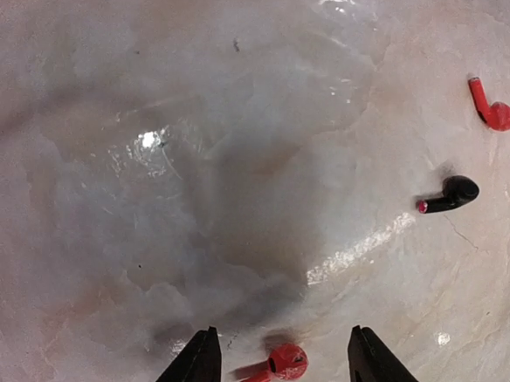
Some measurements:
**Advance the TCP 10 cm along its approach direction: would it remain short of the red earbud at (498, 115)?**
No

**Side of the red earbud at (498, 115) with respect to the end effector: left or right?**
Right

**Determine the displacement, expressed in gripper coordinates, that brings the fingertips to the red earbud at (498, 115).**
Right by 11.0 cm / up by 6.6 cm / forward by 6.8 cm

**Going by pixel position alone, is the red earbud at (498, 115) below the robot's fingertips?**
No

